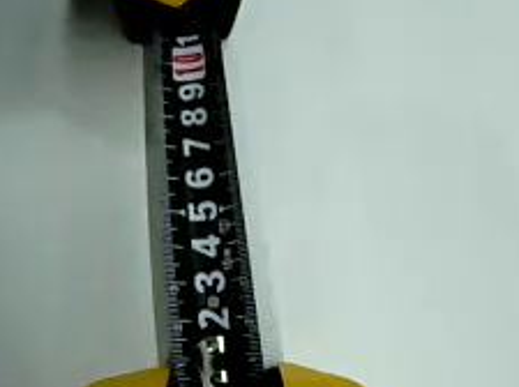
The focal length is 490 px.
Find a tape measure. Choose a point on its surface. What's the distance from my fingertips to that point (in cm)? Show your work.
Where the fingertips would meet: pixel (240, 347), depth ≈ 12.5 cm
Tape measure: pixel (215, 362), depth ≈ 10.6 cm
Ahead = object depth - fingertip depth = 10.6 - 12.5 = -1.9 cm
Right of the fingertips ≈ -0.6 cm
Down from the fingertips ≈ -0.5 cm
Total distance = √(ahead² + right² + down²) = √((-1.9)² + (-0.6)² + (-0.5)²) = 2.1 cm
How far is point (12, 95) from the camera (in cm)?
16.5
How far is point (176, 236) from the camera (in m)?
0.120
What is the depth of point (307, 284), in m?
0.137
